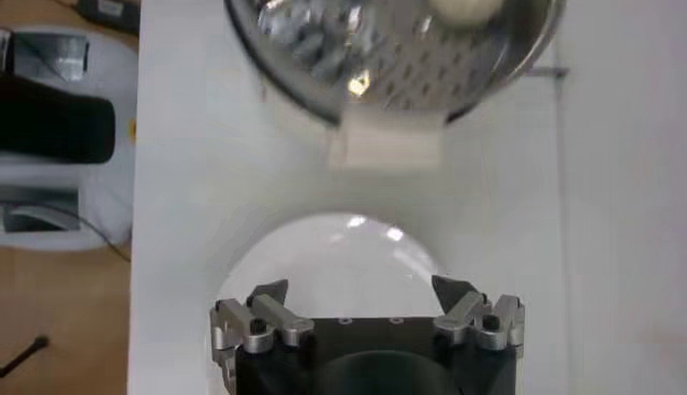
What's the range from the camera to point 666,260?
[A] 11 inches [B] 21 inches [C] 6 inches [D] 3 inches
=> [B] 21 inches
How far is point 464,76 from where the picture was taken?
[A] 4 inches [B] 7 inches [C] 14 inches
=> [C] 14 inches
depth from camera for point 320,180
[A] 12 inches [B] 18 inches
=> [B] 18 inches
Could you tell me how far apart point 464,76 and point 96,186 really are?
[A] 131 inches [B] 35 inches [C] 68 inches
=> [B] 35 inches
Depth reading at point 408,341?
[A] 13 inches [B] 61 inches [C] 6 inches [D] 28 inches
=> [C] 6 inches
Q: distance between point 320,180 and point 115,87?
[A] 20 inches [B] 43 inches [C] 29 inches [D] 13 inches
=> [C] 29 inches
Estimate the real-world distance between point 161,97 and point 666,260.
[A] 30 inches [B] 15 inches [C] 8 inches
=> [A] 30 inches
